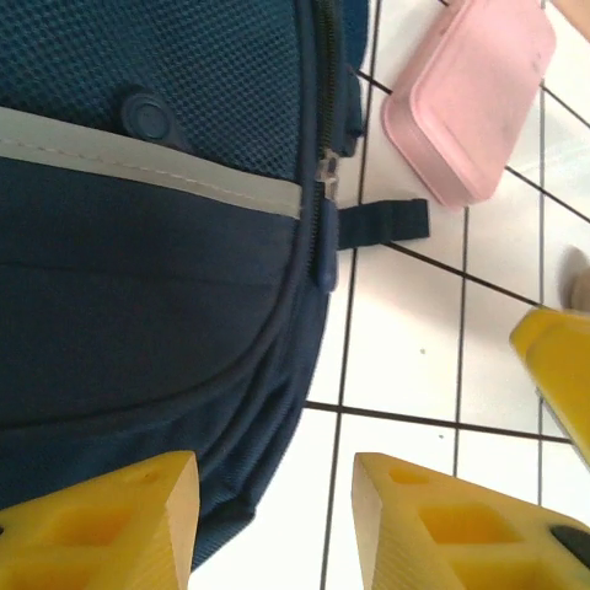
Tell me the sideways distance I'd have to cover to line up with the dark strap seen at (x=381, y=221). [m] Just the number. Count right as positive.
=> 0.064
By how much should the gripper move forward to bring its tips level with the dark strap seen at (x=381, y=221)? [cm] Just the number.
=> 20.5
